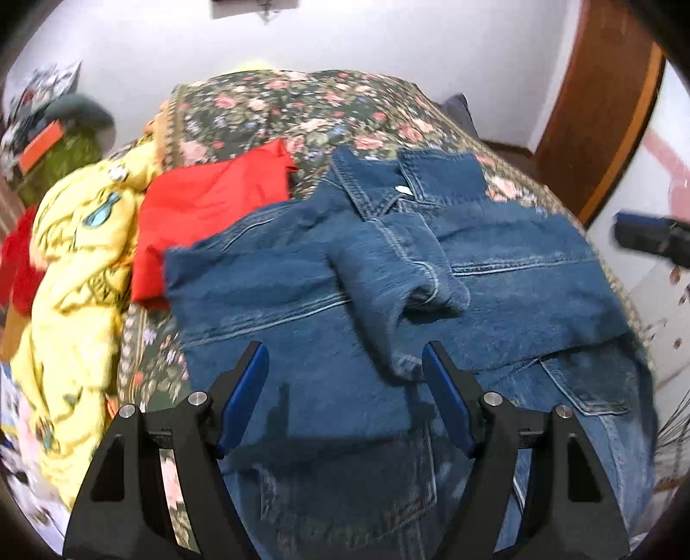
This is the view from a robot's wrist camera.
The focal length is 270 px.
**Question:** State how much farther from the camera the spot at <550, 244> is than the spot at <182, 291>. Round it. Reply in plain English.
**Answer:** Around 5 centimetres, I think.

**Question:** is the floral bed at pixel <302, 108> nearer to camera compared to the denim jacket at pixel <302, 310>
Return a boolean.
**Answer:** false

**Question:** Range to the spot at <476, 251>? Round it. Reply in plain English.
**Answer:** Approximately 23 centimetres.

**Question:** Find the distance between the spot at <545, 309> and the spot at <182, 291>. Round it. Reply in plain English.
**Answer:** approx 33 centimetres

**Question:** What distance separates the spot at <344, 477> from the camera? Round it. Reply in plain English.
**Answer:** Roughly 12 centimetres.

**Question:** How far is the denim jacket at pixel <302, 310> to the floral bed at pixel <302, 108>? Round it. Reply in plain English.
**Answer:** Just about 51 centimetres.

